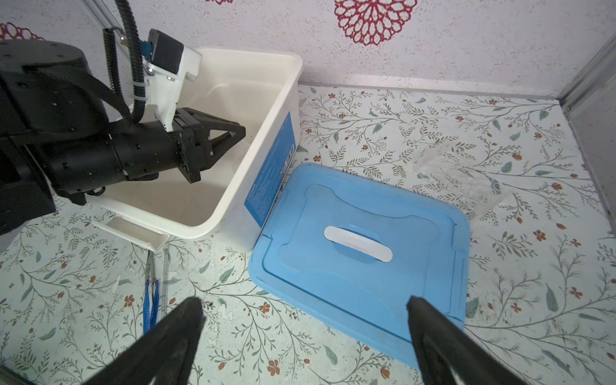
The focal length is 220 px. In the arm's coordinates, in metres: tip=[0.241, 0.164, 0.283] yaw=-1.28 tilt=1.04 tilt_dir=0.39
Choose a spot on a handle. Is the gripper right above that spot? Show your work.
Handle: pixel (337, 234)
Where the gripper would land: (333, 325)
Error right in the picture ≈ 0.016 m
Error up in the picture ≈ 0.127 m
Picture right, in the arm's axes = (cos(yaw), sin(yaw)) = (cos(-1.28), sin(-1.28)) = (0.287, -0.958)
Picture up, in the arm's axes = (-sin(yaw), cos(yaw)) = (0.958, 0.287)
Move = error right × picture right + error up × picture up = 0.016 × (0.287, -0.958) + 0.127 × (0.958, 0.287) = (0.126, 0.021) m
Goal = tip + move = (0.241, 0.164) + (0.126, 0.021) = (0.367, 0.185) m
Distance to move = √(0.126² + 0.021²) = 0.128 m
Lined up (within 0.02 m)? 0.128 ≥ 0.02, so no
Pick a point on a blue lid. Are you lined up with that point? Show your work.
Blue lid: pixel (354, 290)
Where the gripper would land: (333, 325)
Error right in the picture ≈ 0.035 m
Error up in the picture ≈ 0.043 m
Picture right, in the arm's axes = (cos(yaw), sin(yaw)) = (cos(-1.28), sin(-1.28)) = (0.287, -0.958)
Picture up, in the arm's axes = (-sin(yaw), cos(yaw)) = (0.958, 0.287)
Move = error right × picture right + error up × picture up = 0.035 × (0.287, -0.958) + 0.043 × (0.958, 0.287) = (0.051, -0.021) m
Goal = tip + move = (0.241, 0.164) + (0.051, -0.021) = (0.292, 0.143) m
Distance to move = √(0.051² + (-0.021)²) = 0.055 m
Lined up (within 0.02 m)? 0.055 ≥ 0.02, so no
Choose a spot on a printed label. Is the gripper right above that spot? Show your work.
Printed label: pixel (268, 182)
Where the gripper would land: (333, 325)
Error right in the picture ≈ -0.092 m
Error up in the picture ≈ 0.199 m
Picture right, in the arm's axes = (cos(yaw), sin(yaw)) = (cos(-1.28), sin(-1.28)) = (0.287, -0.958)
Picture up, in the arm's axes = (-sin(yaw), cos(yaw)) = (0.958, 0.287)
Move = error right × picture right + error up × picture up = -0.092 × (0.287, -0.958) + 0.199 × (0.958, 0.287) = (0.164, 0.145) m
Goal = tip + move = (0.241, 0.164) + (0.164, 0.145) = (0.405, 0.309) m
Distance to move = √(0.164² + 0.145²) = 0.219 m
Lined up (within 0.02 m)? 0.219 ≥ 0.02, so no
